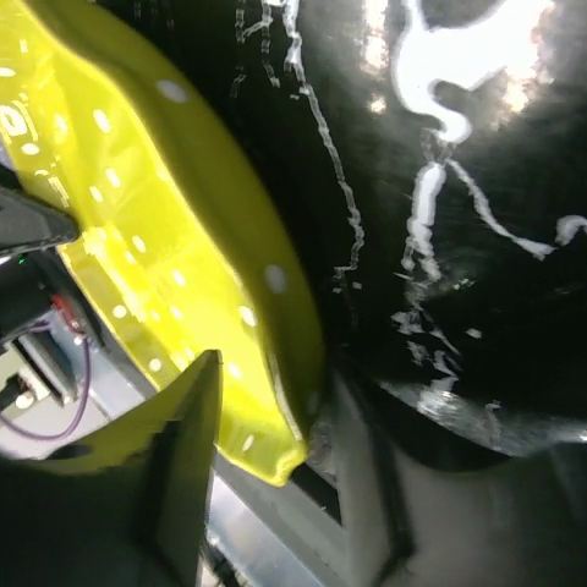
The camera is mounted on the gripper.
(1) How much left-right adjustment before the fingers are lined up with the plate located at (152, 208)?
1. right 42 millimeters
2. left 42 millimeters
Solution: 2. left 42 millimeters
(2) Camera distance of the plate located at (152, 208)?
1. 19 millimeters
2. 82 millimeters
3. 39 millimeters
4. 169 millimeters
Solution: 4. 169 millimeters
